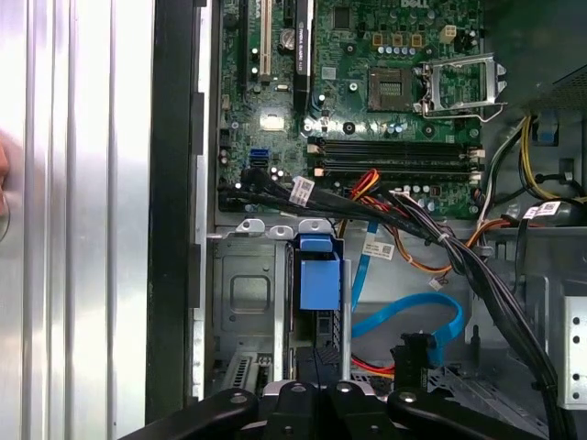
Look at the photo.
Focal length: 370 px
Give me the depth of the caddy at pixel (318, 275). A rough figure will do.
19 centimetres
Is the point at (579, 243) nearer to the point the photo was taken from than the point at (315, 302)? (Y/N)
N
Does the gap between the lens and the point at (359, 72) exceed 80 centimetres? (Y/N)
N
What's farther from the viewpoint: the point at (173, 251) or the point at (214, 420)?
the point at (173, 251)
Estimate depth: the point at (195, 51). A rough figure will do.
18 centimetres
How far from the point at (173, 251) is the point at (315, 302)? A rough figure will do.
8 centimetres
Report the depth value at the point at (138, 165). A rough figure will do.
35 centimetres
